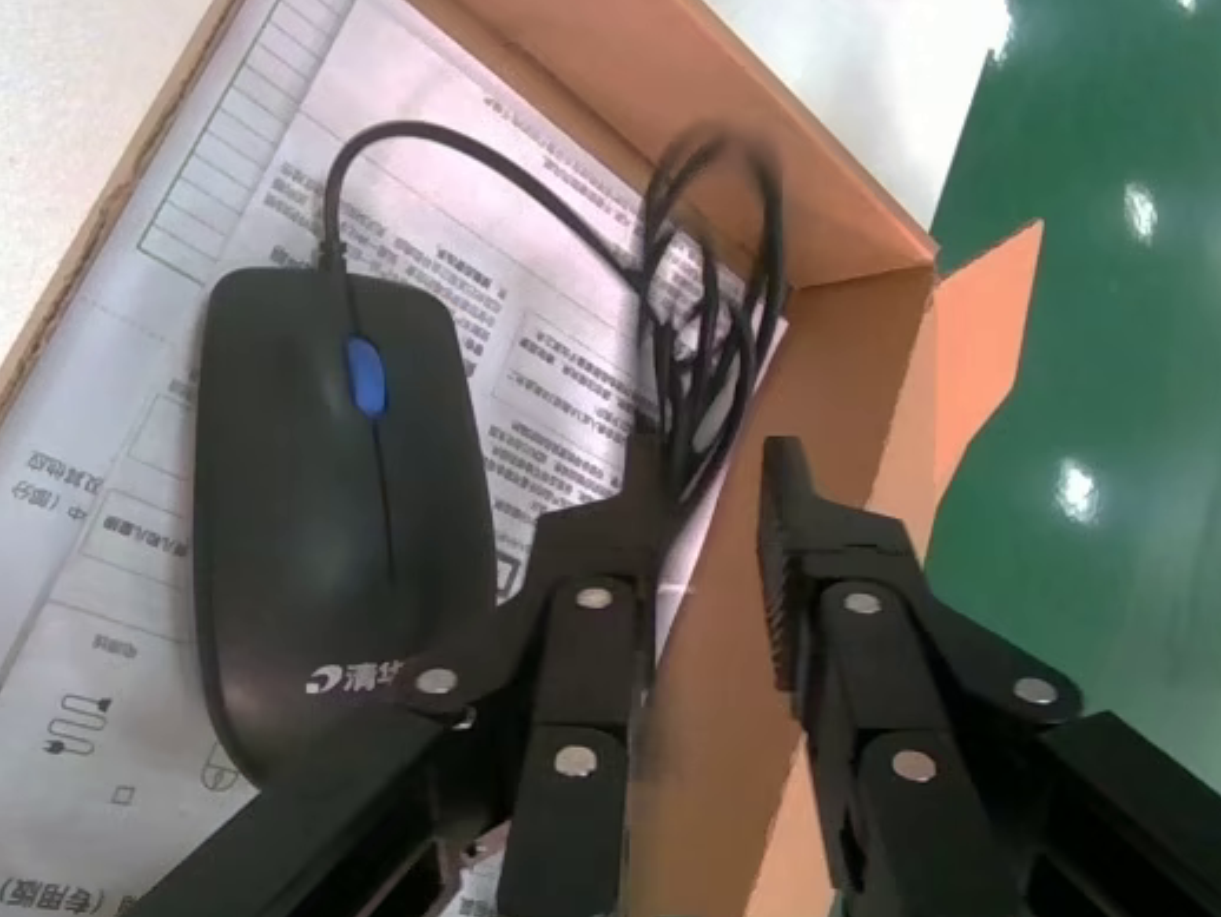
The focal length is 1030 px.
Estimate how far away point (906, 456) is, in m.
0.279
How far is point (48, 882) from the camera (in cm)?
18.7
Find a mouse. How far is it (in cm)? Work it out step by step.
Pixel: (340, 500)
Endpoints: (194, 520), (489, 520)
Apparent size = 489 - 194 = 295 px
True size ≈ 5.9 cm
Distance = focal length * true size / apparent size = 1030 * 5.9 / 295 = 20.6 cm
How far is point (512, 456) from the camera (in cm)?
24.3
